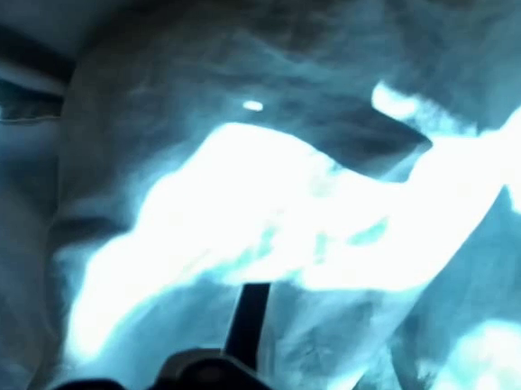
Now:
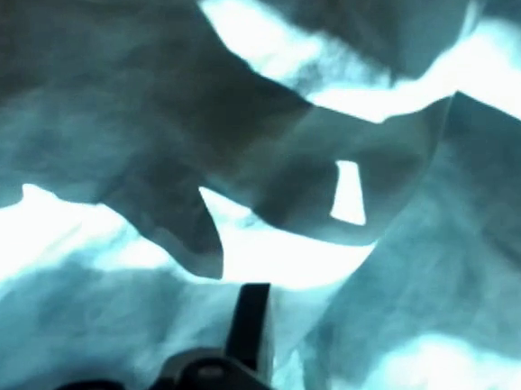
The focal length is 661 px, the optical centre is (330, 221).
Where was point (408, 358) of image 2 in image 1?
[476, 340]
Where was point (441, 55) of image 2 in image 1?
[514, 112]
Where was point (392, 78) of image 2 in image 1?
[478, 129]
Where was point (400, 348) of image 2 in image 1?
[469, 332]
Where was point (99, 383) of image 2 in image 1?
on the gripper
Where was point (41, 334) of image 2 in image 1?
[181, 340]
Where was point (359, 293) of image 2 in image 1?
[436, 291]
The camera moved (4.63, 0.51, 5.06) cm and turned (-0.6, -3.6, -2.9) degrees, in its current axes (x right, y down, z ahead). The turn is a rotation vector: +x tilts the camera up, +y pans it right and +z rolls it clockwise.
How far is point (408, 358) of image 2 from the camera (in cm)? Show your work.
Match in image 1: (476, 340)
Lens distortion: small
With the camera's turn undone = (476, 340) rotated by (0.6, 3.6, 2.9) degrees = (514, 343)
Disparity in x = 514 - 408 = 106 px
Pixels from centre = 514 - 330 = 184 px
Depth = (focal length · move right - pixels from centre · move ahead) / disparity = (661 · 4.63 - 184 · 5.06) / 106 = (3060.43 - 931.04) / 106 = 2129.39 / 106 = 20.1 cm
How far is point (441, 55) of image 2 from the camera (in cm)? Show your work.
Match in image 1: (514, 112)
Lens distortion: small
With the camera's turn undone = (514, 112) rotated by (0.6, 3.6, 2.9) degrees = (566, 113)
Disparity in x = 566 - 441 = 125 px
Pixels from centre = 566 - 330 = 236 px
Depth = (focal length · move right - pixels from centre · move ahead) / disparity = (661 · 4.63 - 236 · 5.06) / 125 = (3060.43 - 1194.16) / 125 = 1866.27 / 125 = 14.9 cm
